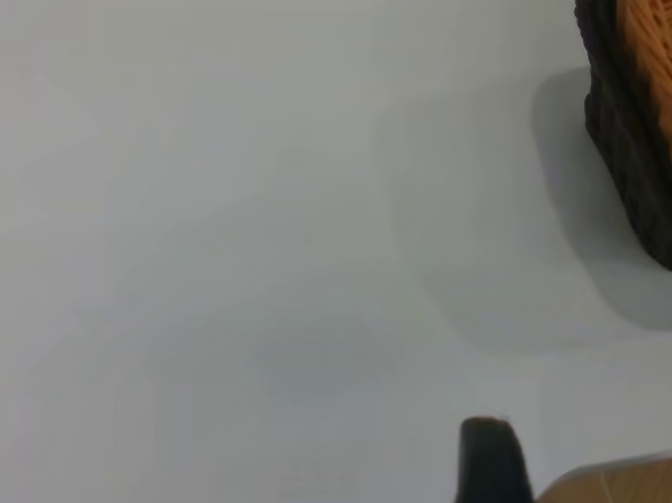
So how far away from us is pixel <141, 89> in this picture? [inches] Answer in JSON. -> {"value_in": 23.7}
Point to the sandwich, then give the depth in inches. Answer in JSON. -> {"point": null, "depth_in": null}
I'd like the distance from the camera to pixel <190, 43>. [inches] Answer in JSON. -> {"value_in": 24.5}
Taking 50 in as the threshold, is the table located at <203, 224> beyond it from the camera? Answer in JSON. -> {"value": false}
